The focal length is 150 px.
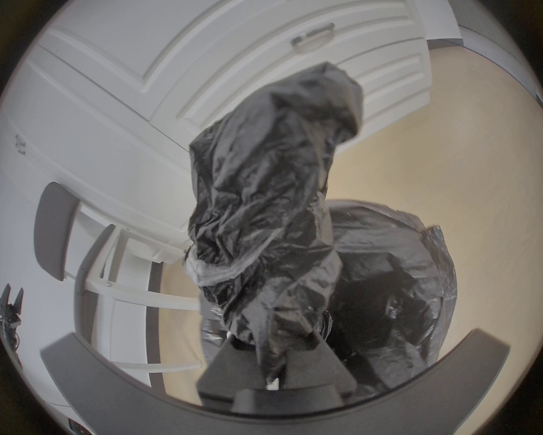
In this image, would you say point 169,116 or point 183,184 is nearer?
point 169,116

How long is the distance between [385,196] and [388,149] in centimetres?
17.2

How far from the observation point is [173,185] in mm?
404

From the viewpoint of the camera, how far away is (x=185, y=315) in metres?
0.56

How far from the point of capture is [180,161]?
350 mm

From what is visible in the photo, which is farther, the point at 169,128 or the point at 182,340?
the point at 182,340

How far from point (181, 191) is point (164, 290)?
835 mm

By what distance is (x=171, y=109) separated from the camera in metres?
0.24

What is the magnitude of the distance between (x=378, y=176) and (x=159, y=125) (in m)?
0.58

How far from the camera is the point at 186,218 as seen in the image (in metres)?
0.54

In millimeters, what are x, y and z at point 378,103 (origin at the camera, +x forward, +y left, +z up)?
(300, -316, 335)

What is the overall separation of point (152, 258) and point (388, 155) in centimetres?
122.2

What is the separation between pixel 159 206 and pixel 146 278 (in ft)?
2.55

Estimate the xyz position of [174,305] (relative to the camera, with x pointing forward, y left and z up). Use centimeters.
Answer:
(29.6, 24.8, -22.4)

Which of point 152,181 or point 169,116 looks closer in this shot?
point 169,116

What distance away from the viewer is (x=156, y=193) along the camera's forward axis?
40.8 cm

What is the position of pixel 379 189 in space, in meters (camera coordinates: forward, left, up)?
(0.329, -0.283, 0.075)

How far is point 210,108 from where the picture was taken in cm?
26.7

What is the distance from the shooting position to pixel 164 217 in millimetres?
502

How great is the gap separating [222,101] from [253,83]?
7.9 cm

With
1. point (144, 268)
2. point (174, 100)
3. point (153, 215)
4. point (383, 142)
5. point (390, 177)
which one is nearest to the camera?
point (174, 100)

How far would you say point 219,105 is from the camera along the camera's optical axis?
0.27 metres

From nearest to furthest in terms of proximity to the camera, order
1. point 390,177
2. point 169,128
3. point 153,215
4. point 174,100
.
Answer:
point 174,100
point 169,128
point 390,177
point 153,215
